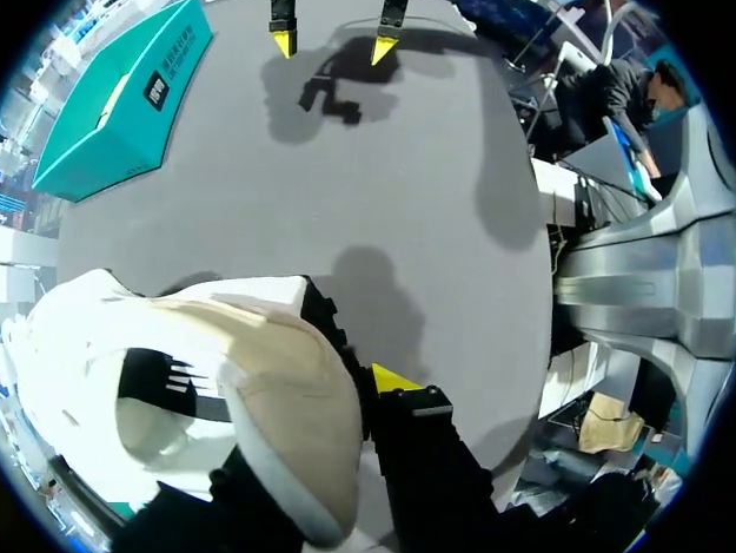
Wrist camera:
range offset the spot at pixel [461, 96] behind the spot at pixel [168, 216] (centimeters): 6.6
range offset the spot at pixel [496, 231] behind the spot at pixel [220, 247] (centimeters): 4.9
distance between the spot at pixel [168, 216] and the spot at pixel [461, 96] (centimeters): 49.4
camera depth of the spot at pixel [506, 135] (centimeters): 33.0
